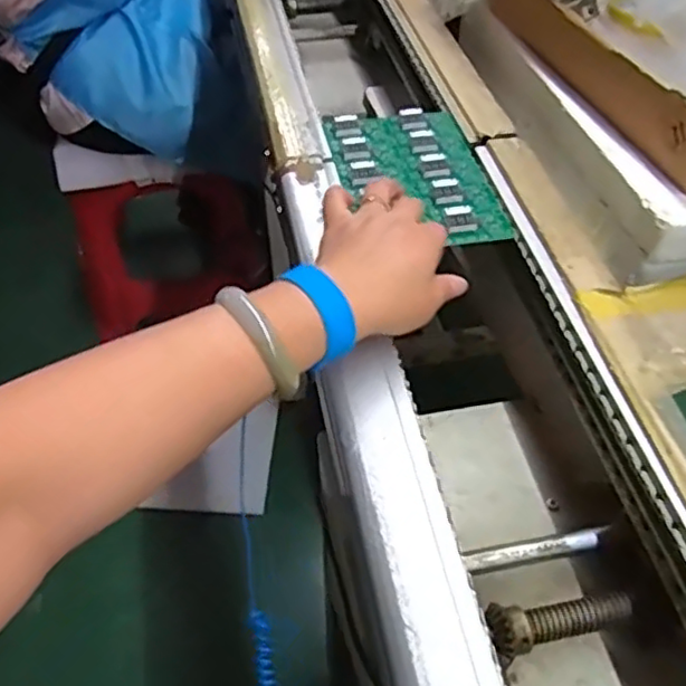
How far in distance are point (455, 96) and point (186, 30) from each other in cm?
64.9

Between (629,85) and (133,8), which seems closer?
(629,85)

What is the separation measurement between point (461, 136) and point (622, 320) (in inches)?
10.22

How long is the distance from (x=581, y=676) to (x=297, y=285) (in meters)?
0.31

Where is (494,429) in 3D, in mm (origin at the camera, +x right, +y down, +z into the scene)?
(124, 71, 563)

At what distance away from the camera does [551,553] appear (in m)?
0.45

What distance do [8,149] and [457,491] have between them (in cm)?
202.6

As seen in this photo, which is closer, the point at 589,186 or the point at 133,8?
the point at 589,186

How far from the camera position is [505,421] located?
1.861 ft

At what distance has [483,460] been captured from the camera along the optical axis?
1.787 ft

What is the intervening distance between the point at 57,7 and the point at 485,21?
2.216ft

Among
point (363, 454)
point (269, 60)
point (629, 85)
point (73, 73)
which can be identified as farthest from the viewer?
point (73, 73)

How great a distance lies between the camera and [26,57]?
1.08m

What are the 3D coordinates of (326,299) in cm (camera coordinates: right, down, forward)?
(-0.9, -2.4, 38.9)

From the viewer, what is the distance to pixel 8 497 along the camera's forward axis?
0.28 metres

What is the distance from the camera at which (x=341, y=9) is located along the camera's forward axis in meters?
1.06

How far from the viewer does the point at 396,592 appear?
13.79 inches

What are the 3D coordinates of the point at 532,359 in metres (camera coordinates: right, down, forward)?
(0.161, 0.014, 0.586)

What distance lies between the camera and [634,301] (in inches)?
19.36

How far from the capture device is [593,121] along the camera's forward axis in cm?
58.3

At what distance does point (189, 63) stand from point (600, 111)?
29.82 inches

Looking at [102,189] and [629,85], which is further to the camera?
[102,189]

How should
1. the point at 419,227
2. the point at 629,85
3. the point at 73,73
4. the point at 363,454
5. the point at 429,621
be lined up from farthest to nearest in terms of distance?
the point at 73,73, the point at 629,85, the point at 419,227, the point at 363,454, the point at 429,621
